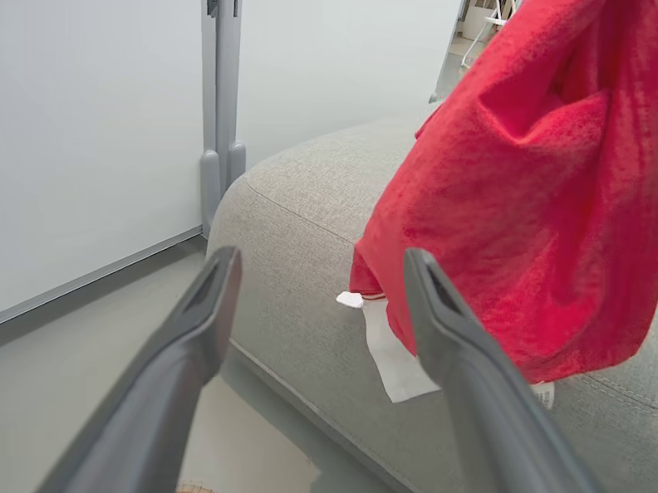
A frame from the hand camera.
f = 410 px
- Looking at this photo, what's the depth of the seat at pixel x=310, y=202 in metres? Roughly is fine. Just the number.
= 0.44
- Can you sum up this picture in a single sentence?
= A gripper's two grey fingers reach toward a red cloth item with white tags, held up over a grey upholstered seat beside white panels.
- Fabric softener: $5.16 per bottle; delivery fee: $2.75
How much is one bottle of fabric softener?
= $5.16
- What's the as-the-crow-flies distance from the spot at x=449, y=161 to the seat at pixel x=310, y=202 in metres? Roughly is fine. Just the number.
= 0.27
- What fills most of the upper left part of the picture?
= A plain white panel
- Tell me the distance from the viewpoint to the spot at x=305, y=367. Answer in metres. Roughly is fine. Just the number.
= 0.46
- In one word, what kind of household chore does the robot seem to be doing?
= Laundry
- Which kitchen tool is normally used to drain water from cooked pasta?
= A colander
